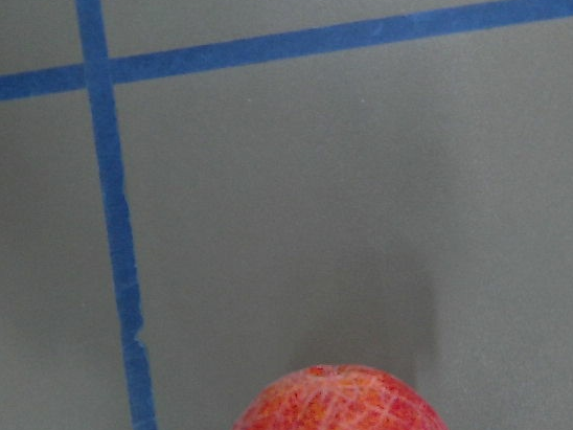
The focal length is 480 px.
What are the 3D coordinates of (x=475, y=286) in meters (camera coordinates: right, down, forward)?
(0.073, 0.027, 0.184)

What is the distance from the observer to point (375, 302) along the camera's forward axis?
18.6 centimetres

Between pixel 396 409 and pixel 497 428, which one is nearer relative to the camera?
pixel 396 409

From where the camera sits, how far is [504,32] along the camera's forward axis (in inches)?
7.12

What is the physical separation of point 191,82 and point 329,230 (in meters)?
0.079

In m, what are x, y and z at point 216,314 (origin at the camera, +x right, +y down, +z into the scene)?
(-0.027, 0.039, 0.190)

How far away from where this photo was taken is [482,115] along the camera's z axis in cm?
18.2

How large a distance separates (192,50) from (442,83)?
9.7cm

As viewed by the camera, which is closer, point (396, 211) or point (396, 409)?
point (396, 409)

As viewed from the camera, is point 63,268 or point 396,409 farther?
point 63,268

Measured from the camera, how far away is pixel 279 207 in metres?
0.188

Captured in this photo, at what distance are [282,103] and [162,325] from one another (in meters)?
0.099

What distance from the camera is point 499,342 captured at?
184 mm

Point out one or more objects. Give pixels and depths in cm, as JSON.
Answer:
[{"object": "red-orange fruit", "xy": [337, 414], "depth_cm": 13.8}]

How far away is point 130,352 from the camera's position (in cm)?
19.2

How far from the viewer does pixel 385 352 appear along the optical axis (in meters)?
0.187

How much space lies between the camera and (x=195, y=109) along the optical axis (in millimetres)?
188
